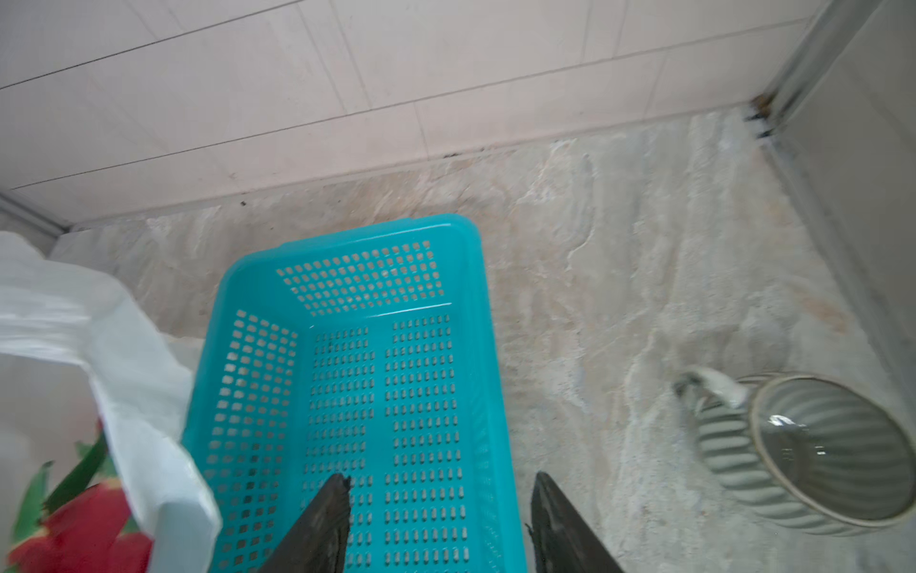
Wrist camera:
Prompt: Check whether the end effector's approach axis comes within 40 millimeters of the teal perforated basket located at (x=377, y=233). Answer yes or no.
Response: No.

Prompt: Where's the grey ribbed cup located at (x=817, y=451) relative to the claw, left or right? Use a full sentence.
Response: In this image, the grey ribbed cup located at (x=817, y=451) sits on the gripper's right.

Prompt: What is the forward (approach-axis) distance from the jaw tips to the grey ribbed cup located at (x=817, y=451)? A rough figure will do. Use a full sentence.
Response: In the pointing direction, the distance still to close between the jaws and the grey ribbed cup located at (x=817, y=451) is 109 millimeters.

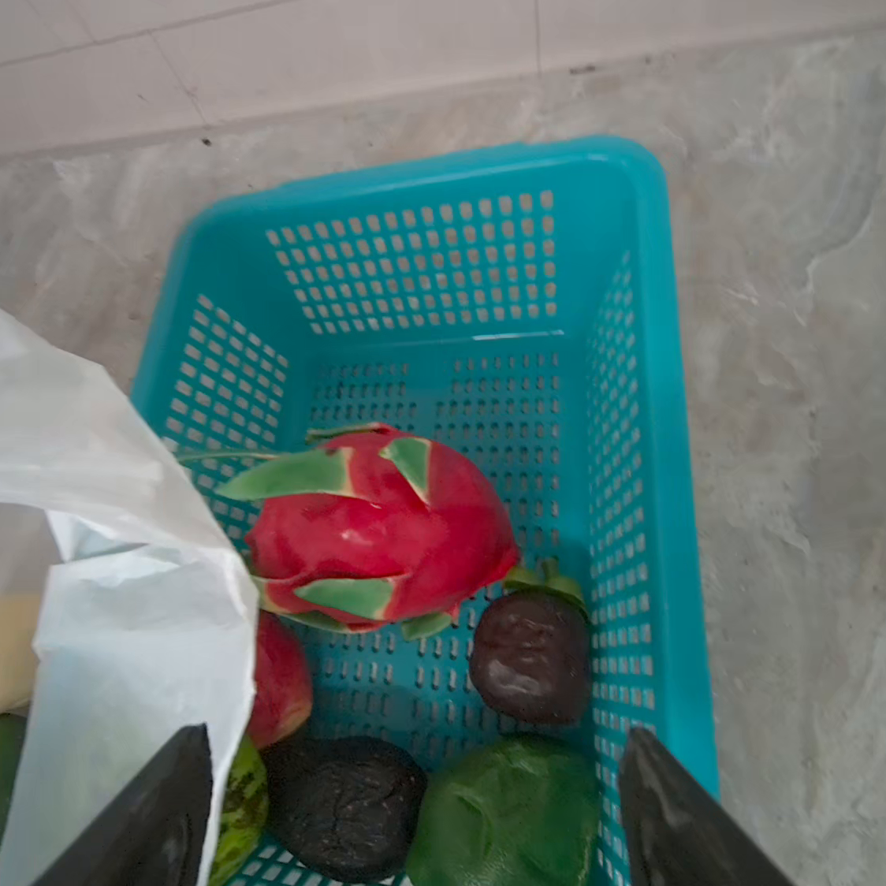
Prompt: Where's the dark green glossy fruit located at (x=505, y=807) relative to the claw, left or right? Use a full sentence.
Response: In this image, the dark green glossy fruit located at (x=505, y=807) sits on the gripper's right.

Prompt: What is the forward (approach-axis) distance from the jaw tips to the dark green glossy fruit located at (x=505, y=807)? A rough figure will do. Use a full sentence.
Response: In the pointing direction, the distance still to close between the jaws and the dark green glossy fruit located at (x=505, y=807) is 65 millimeters.

